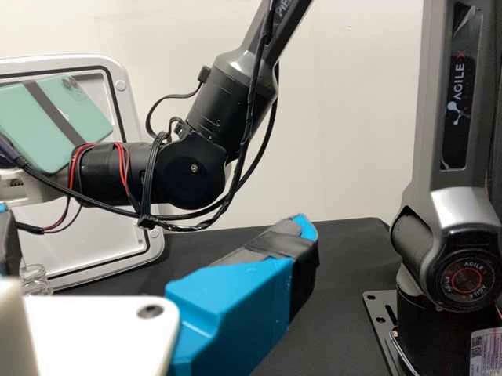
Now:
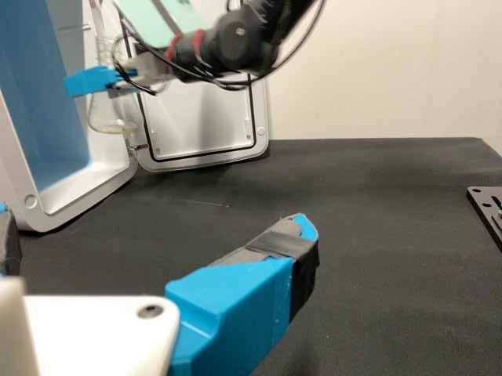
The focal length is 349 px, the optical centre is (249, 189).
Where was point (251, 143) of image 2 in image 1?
[144, 248]
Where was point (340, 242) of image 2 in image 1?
out of view
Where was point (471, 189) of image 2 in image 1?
[365, 295]
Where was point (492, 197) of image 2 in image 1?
[386, 307]
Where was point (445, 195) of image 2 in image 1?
[342, 304]
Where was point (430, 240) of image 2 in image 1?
out of view
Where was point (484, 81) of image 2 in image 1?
[370, 164]
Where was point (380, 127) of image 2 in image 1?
[283, 212]
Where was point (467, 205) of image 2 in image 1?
[363, 318]
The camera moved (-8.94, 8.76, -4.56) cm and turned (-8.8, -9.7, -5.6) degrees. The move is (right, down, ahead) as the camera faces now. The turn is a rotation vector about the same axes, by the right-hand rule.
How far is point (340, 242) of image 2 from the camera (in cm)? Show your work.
Same point in image 1: out of view, so can't triangulate
Estimated depth ~ 41.8 cm
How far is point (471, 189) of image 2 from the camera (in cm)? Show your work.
Same point in image 1: (365, 295)
Lens distortion: small
With the camera's turn undone = (365, 295) rotated by (8.8, 9.7, 5.6) degrees = (420, 258)
Disparity in y = 258 - 189 = 69 px
Pixels from centre = 258 - 189 = 69 px
Depth = (focal length * move down - pixels from centre * move ahead) / disparity = (349 * 8.76 - 69 * (-4.56)) / 69 = (3057.24 - (-314.64)) / 69 = 3371.88 / 69 = 48.9 cm
